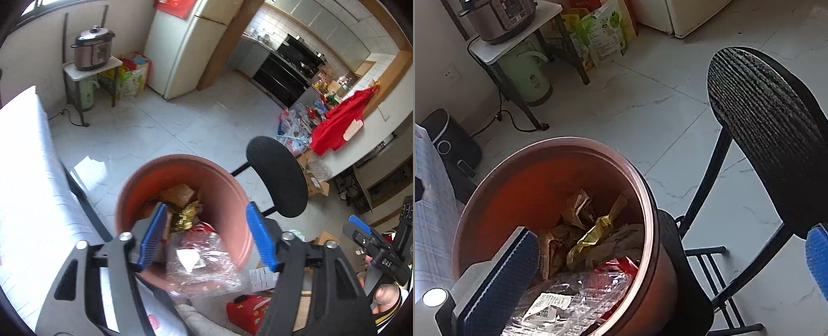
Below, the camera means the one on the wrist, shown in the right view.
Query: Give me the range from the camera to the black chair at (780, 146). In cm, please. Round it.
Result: About 28 centimeters from the camera.
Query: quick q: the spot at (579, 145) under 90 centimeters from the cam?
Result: yes
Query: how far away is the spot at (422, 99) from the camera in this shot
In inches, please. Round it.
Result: 56 inches or so.
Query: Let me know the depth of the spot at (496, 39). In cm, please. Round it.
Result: About 119 centimeters from the camera.
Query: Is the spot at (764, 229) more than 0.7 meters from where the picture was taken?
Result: yes
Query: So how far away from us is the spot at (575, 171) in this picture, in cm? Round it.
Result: Around 43 centimeters.
